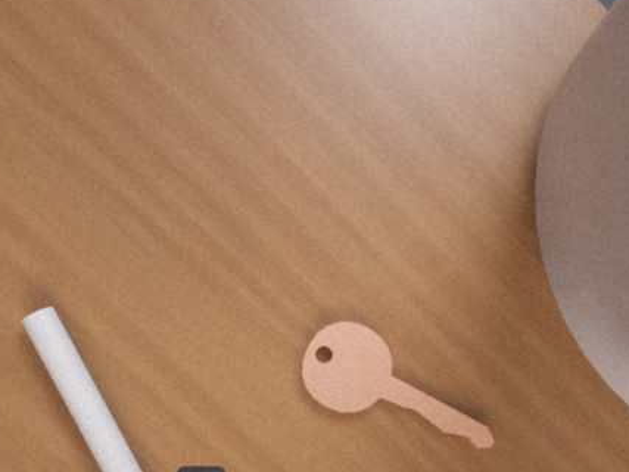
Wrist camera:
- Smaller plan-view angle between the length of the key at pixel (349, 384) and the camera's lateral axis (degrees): 20
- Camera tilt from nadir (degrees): 10
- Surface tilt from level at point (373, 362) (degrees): 0
